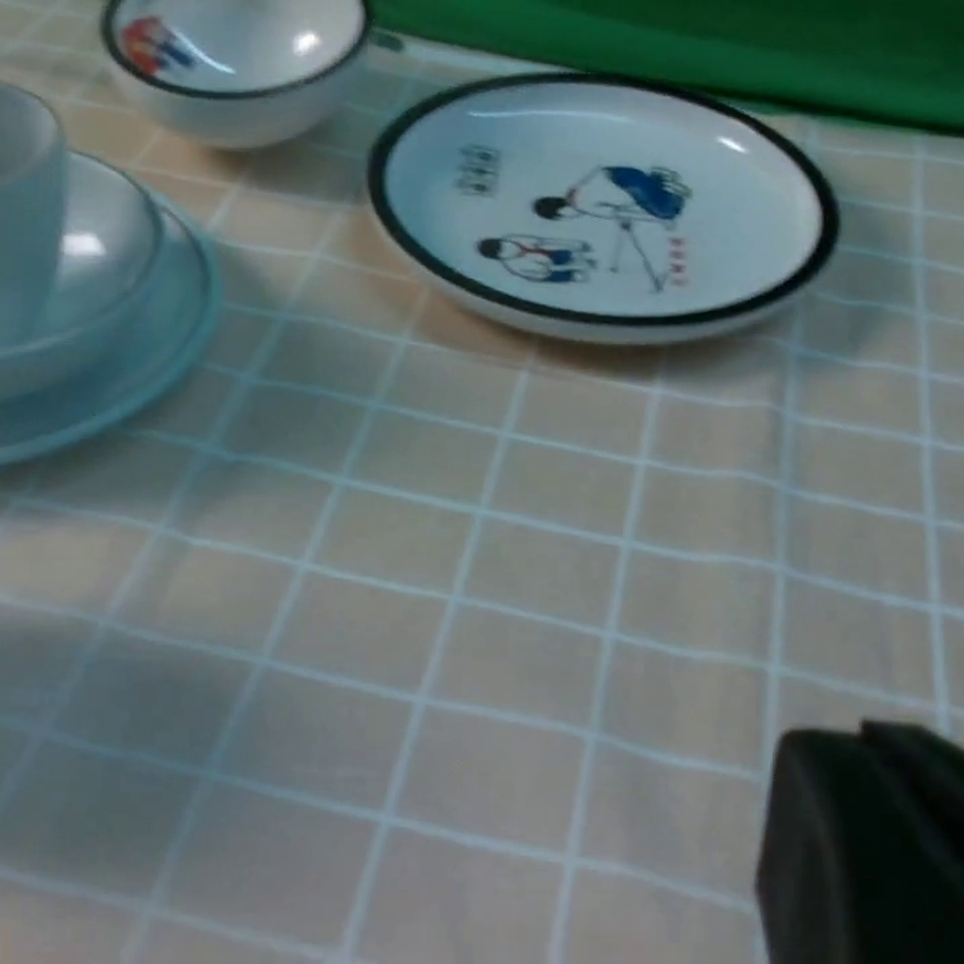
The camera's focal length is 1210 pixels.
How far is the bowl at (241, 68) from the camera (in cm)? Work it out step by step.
Physical size ≈ 10.0 cm
Opposite edges: (114, 74), (362, 74)
Size in the image = 362 - 114 = 248 px
Depth = focal length · physical size / size in the image = 1210 · 10.0 / 248 = 48.8 cm
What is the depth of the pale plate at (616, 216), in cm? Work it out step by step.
Physical size ≈ 18.6 cm
Opposite edges: (370, 181), (835, 239)
Size in the image = √((835 - 370)² + (239 - 181)²) = 469 px
Depth = focal length · physical size / size in the image = 1210 · 18.6 / 469 = 48.0 cm
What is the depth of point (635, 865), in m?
0.312
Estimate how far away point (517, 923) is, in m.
0.299
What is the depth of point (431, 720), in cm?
34.0
